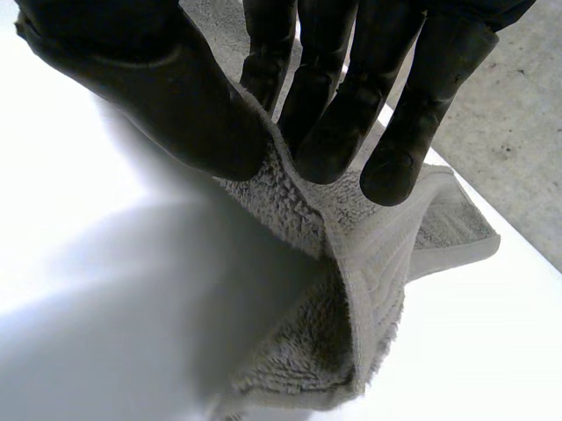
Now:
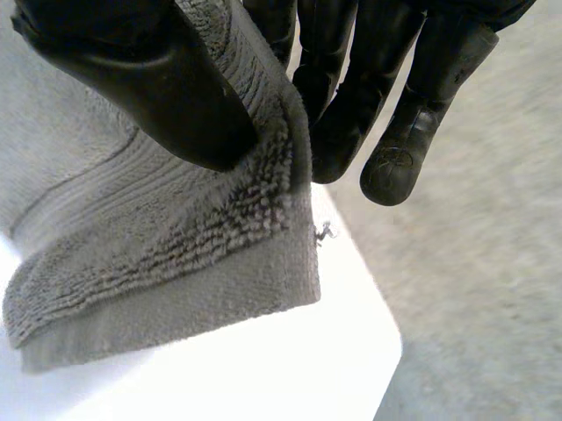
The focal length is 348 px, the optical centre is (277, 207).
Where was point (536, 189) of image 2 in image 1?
out of view
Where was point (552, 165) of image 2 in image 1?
out of view
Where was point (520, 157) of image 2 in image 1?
out of view
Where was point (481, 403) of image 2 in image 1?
out of view
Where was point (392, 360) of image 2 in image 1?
out of view
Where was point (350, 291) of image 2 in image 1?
out of view
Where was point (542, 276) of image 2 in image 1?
out of view
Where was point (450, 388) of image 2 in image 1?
out of view
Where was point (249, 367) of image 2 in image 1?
out of view
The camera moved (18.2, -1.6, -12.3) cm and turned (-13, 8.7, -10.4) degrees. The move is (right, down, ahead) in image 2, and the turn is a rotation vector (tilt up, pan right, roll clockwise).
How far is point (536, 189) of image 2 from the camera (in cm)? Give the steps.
In image 1: out of view, so can't triangulate
Depth ≈ 53.0 cm
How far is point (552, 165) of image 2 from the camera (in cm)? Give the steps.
In image 1: out of view, so can't triangulate
Depth ≈ 51.3 cm
